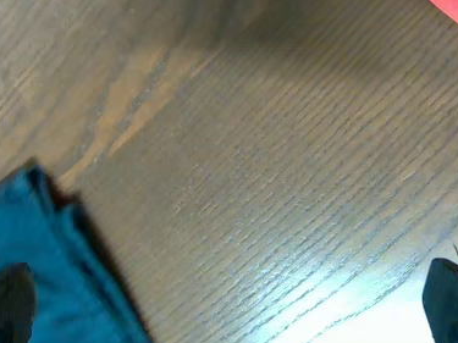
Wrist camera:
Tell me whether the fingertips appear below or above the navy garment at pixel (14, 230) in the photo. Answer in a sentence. In the photo, the fingertips are below the navy garment at pixel (14, 230).
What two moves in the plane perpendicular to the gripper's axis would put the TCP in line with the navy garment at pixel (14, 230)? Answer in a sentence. Shift 0.154 meters left and 0.100 meters down.
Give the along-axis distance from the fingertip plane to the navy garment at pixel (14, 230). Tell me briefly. 0.161 meters from the fingertips.
